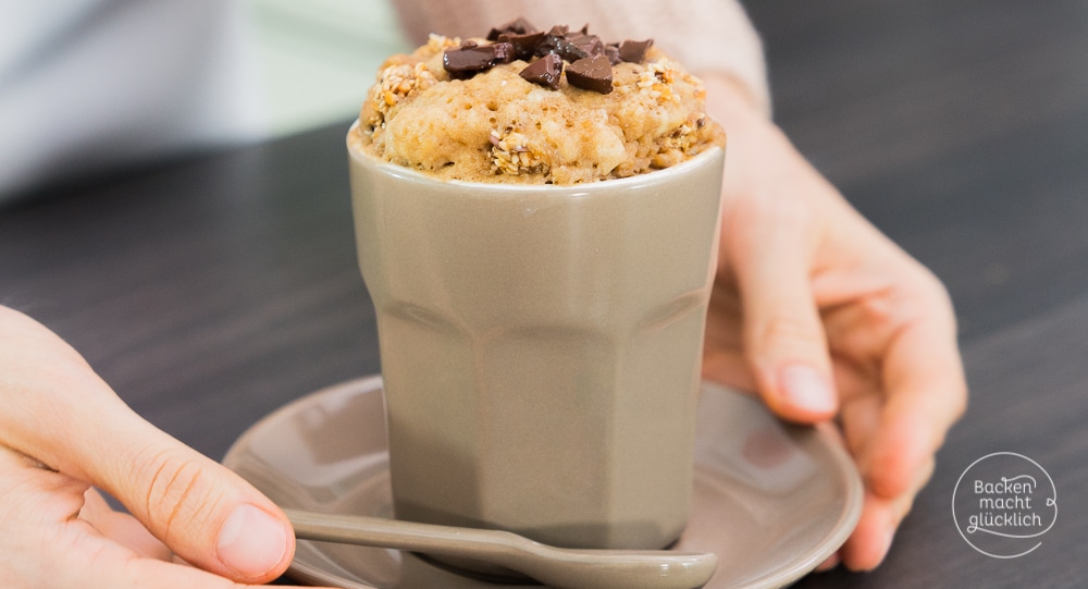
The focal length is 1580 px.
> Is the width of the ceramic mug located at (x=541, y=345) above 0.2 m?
No
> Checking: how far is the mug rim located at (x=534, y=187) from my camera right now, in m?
0.340
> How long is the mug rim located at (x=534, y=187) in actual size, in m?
0.082
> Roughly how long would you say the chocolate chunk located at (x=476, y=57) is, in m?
0.016
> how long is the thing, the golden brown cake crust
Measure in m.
0.080
